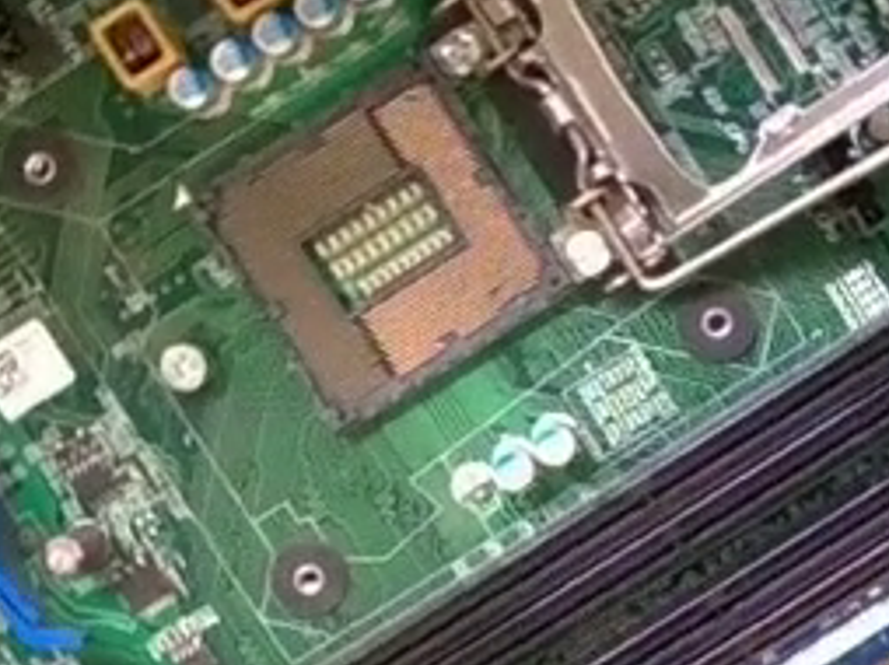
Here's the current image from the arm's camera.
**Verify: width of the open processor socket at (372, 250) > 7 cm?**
No.

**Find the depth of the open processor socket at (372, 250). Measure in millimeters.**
About 212 mm.

